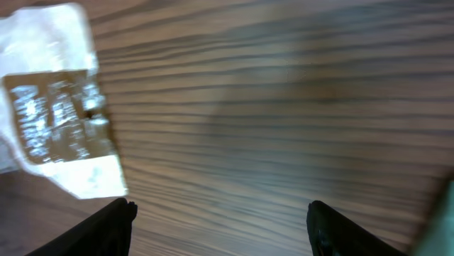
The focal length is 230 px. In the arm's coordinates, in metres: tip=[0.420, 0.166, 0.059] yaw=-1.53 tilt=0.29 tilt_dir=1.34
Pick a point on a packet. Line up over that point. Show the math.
Packet: pixel (55, 141)
Where the gripper would land: (252, 147)
Error right in the image ~ -0.184 m
Error up in the image ~ -0.020 m (measured in the arm's xy plane; from this camera angle, the point appears above the landing spot)
Image right, in the arm's axes = (cos(yaw), sin(yaw)) = (cos(-1.53), sin(-1.53)) = (0.041, -0.999)
Image up, in the arm's axes = (-sin(yaw), cos(yaw)) = (0.999, 0.041)
Move = error right * image right + error up * image up = -0.184 * (0.041, -0.999) + (-0.020) * (0.999, 0.041) = (-0.028, 0.183) m
Goal = tip + move = (0.420, 0.166) + (-0.028, 0.183) = (0.392, 0.349) m
Distance to move = sqrt((-0.028)**2 + 0.183**2) = 0.185 m
Lined up before the move (within 0.02 m)? 0.185 >= 0.02, so no
